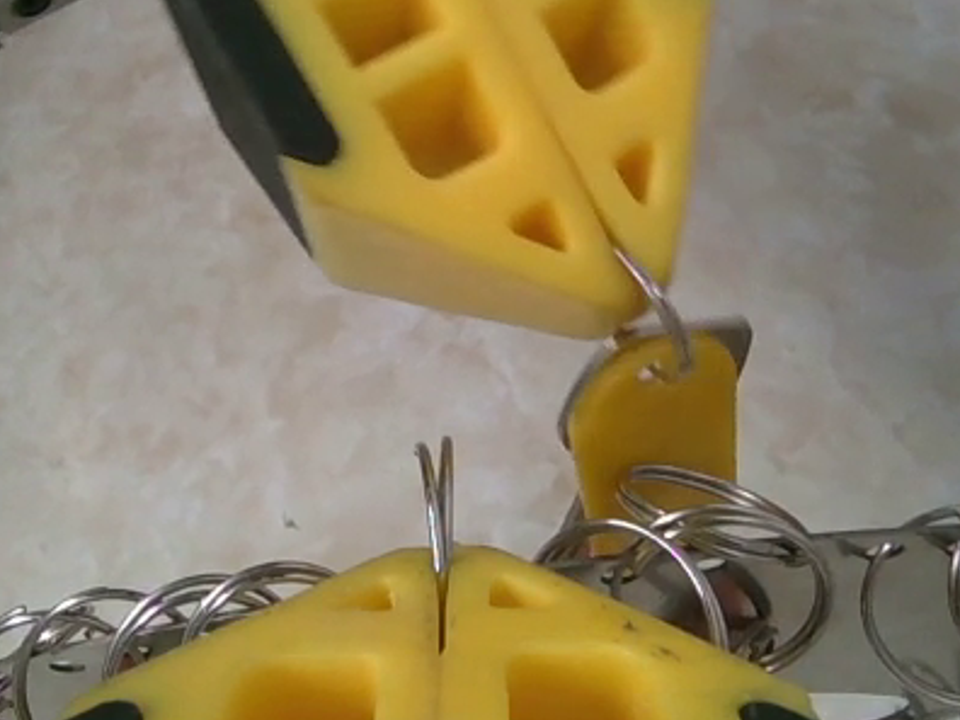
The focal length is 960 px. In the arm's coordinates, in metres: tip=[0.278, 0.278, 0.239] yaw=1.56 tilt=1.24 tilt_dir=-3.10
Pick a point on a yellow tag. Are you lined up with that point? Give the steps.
Yellow tag: at (629, 415)
Going straight down, the gripper lands: below the picture
Offset right in the picture ≈ 0.021 m
Offset up in the picture ≈ 0.023 m
Picture right, in the arm's axes = (cos(yaw), sin(yaw)) = (cos(1.56), sin(1.56)) = (0.011, 1.000)
Picture up, in the arm's axes = (-sin(yaw), cos(yaw)) = (-1.000, 0.011)
Move = offset right × picture right + offset up × picture up = 0.021 × (0.011, 1.000) + 0.023 × (-1.000, 0.011) = (-0.023, 0.021) m
Goal = tip + move = (0.278, 0.278) + (-0.023, 0.021) = (0.255, 0.299) m
Length of the move = √((-0.023)² + 0.021²) = 0.031 m
Lined up (within 0.02 m)? 0.031 ≥ 0.02, so no
